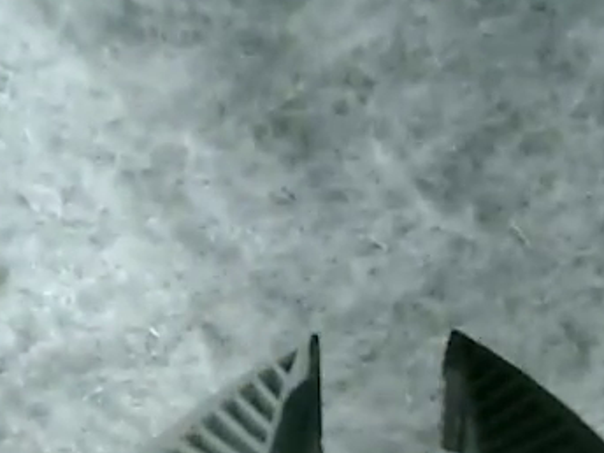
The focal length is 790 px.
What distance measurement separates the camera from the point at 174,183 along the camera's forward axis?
0.444 ft

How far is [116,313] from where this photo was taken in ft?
0.50

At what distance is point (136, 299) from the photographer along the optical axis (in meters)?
0.15

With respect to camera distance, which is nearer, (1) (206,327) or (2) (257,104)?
(2) (257,104)

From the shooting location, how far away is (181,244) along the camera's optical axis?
143 mm

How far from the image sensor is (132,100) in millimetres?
127

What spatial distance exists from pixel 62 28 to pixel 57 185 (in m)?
0.03

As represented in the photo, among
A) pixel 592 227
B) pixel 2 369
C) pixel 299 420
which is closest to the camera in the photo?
pixel 299 420

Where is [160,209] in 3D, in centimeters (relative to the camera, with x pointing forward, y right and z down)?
(13.9, -2.4, -0.3)

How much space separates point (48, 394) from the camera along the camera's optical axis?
0.542 feet

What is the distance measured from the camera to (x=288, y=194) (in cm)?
13.5

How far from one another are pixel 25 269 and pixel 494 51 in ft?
0.29

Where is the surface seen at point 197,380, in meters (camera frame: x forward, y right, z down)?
(0.162, -0.021, 0.031)

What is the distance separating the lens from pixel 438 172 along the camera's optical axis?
0.13 meters

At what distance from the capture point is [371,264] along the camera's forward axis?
14.3 centimetres

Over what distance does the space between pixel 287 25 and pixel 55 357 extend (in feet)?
0.27

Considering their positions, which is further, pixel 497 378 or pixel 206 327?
pixel 206 327

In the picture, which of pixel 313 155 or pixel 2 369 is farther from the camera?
pixel 2 369

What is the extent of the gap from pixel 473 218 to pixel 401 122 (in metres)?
0.02

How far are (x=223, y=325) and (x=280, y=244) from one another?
0.02 metres

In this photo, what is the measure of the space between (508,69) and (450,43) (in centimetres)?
1.0

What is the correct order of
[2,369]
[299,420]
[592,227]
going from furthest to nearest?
[2,369]
[592,227]
[299,420]

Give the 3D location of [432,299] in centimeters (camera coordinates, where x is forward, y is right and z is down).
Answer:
(14.7, 2.4, 1.4)
